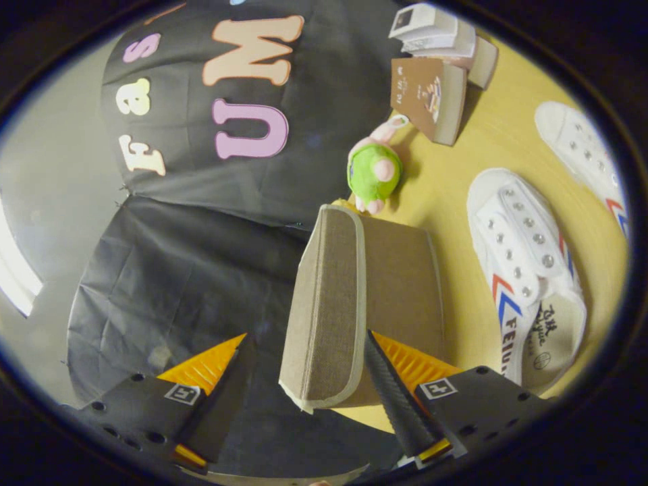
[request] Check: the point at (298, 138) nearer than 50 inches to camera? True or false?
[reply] True
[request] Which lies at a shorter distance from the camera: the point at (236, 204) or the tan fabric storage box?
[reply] The tan fabric storage box
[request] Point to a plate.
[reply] Not in view
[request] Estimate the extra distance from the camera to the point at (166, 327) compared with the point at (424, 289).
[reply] 16.5 inches
